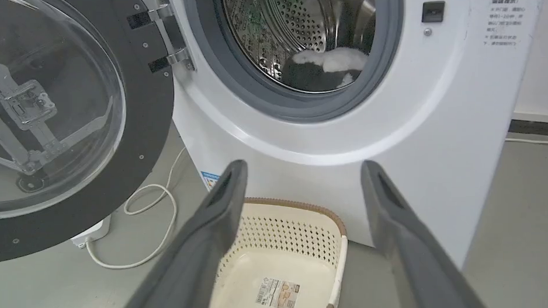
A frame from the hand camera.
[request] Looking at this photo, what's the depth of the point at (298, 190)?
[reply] 58.9 cm.
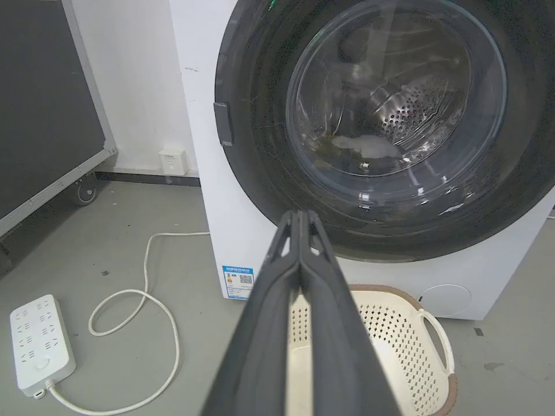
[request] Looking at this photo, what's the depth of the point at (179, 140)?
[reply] 111.6 cm.
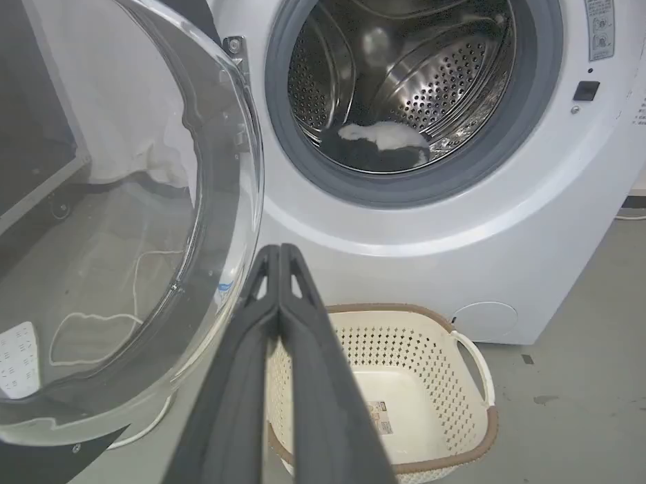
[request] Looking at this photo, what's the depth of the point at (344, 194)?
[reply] 51.2 cm.
